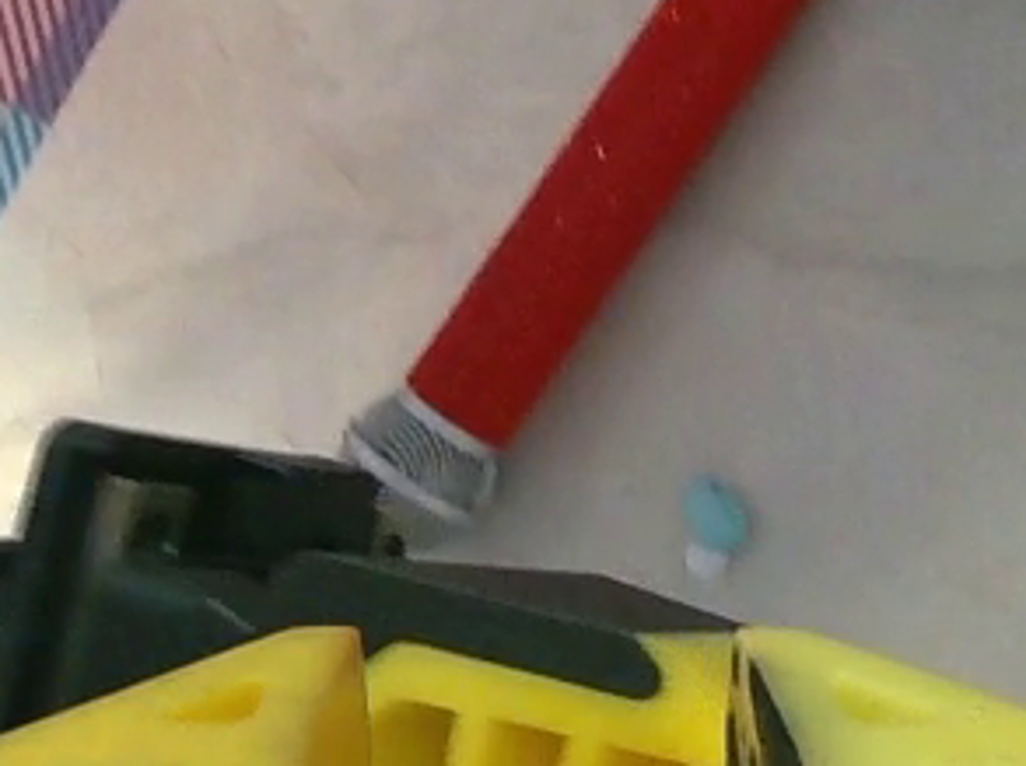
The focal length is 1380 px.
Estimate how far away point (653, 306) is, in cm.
43.9
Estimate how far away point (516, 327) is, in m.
0.42
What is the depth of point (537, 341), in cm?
42.5
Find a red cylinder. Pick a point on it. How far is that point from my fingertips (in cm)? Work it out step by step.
Where the fingertips would meet: pixel (548, 701), depth ≈ 9.3 cm
Red cylinder: pixel (726, 19), depth ≈ 42.2 cm
Ahead = object depth - fingertip depth = 42.2 - 9.3 = 32.9 cm
Right of the fingertips ≈ 6.0 cm
Down from the fingertips ≈ -8.5 cm
Straight-line distance = √(ahead² + right² + down²) = √(32.9² + 6.0² + (-8.5)²) = 34.5 cm
